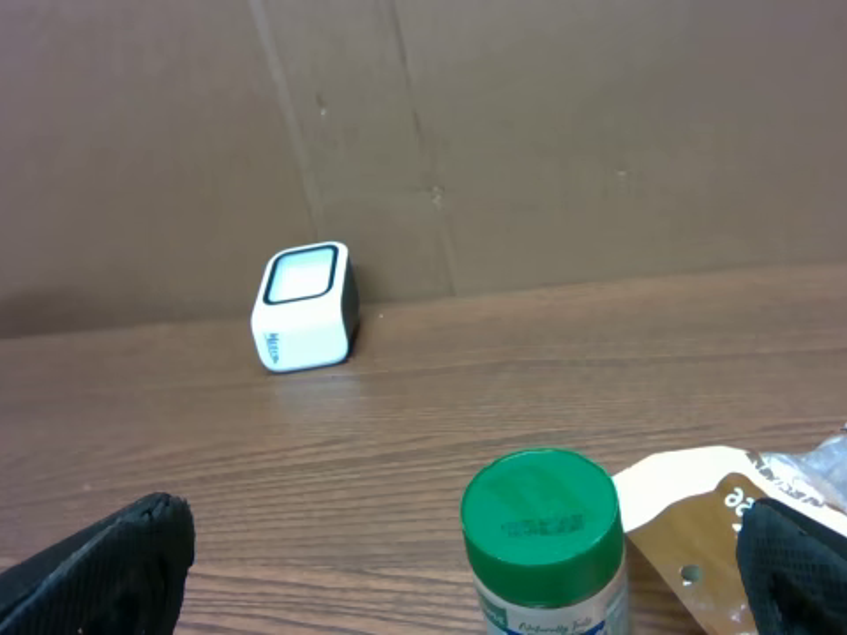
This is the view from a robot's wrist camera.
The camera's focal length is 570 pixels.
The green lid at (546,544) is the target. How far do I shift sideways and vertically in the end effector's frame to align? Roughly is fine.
3 cm to the right; 10 cm down
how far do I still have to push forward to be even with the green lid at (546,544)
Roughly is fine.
9 cm
